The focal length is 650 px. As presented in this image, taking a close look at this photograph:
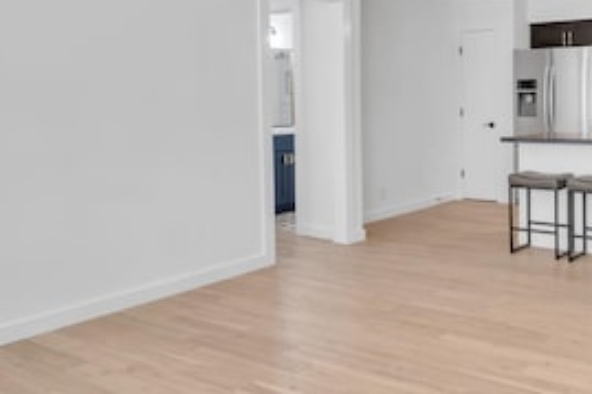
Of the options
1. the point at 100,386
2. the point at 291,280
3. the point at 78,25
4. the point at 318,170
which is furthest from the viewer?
the point at 318,170

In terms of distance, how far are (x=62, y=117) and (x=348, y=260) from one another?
7.58 feet

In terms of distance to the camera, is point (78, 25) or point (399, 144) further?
point (399, 144)

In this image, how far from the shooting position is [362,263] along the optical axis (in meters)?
5.11

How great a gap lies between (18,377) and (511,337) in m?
2.34

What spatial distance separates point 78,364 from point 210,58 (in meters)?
2.04

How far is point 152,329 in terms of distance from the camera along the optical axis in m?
4.00

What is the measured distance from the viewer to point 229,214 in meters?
4.86

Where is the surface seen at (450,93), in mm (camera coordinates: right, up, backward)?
(1893, 1265, -7678)

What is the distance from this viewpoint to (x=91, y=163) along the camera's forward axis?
161 inches

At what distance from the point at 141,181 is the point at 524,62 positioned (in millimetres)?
4573

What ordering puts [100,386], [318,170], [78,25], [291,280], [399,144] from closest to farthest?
[100,386]
[78,25]
[291,280]
[318,170]
[399,144]

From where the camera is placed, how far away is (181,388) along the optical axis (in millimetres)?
3183

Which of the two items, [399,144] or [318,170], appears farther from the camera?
[399,144]

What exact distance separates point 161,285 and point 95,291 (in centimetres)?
42

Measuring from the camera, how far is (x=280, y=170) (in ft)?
24.7

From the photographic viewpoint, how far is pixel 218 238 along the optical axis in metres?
4.83

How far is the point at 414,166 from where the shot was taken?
23.8 ft

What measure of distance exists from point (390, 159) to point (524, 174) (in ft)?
6.97

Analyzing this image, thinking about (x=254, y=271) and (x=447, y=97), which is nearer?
(x=254, y=271)

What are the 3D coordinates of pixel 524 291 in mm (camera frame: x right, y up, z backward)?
(1483, -614, -4104)

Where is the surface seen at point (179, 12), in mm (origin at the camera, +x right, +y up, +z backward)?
(-739, 1226, -4359)

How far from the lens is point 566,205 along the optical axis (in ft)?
16.6
